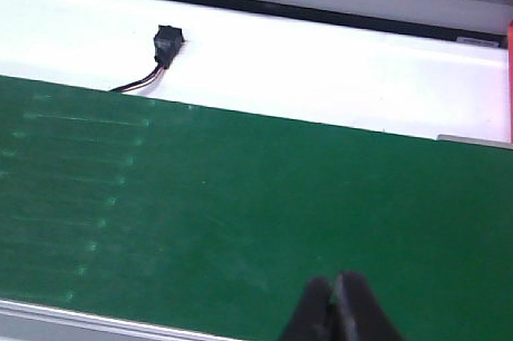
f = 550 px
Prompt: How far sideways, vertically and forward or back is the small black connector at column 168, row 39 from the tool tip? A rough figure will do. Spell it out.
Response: one hundred forty-seven millimetres left; eight millimetres up; three hundred ninety-one millimetres forward

